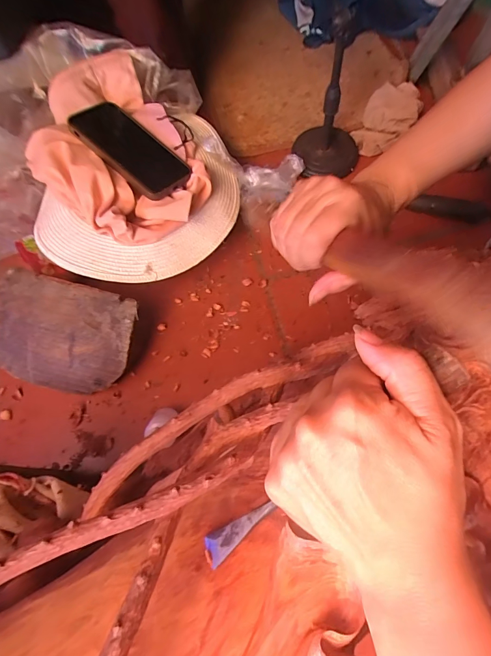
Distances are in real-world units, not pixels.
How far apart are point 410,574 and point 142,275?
0.421 m

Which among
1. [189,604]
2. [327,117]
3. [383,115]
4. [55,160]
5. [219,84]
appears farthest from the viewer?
[219,84]

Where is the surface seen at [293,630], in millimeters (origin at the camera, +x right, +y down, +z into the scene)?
(25, 158, 191)

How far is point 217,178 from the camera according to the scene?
531mm

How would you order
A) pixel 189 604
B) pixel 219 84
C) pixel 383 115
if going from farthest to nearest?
pixel 219 84
pixel 383 115
pixel 189 604

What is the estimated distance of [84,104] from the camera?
516mm

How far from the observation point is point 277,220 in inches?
11.45

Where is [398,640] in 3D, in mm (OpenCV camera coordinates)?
(61, 124, 145)

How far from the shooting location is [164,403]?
1.575ft

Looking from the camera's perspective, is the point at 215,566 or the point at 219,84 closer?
the point at 215,566

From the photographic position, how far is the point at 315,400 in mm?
182

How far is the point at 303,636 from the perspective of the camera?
0.191m

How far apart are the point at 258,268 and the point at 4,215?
38.4 cm

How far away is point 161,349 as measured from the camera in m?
0.508

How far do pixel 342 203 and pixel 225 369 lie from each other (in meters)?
0.300

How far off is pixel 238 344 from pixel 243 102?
468 millimetres

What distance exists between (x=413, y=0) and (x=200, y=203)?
634mm

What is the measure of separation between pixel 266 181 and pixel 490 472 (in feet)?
1.584

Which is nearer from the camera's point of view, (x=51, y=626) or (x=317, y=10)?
(x=51, y=626)

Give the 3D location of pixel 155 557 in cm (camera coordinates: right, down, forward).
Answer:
(-4.2, 10.8, 17.2)

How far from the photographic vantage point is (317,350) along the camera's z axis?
271mm

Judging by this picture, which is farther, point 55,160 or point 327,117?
point 327,117

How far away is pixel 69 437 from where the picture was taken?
0.468 metres
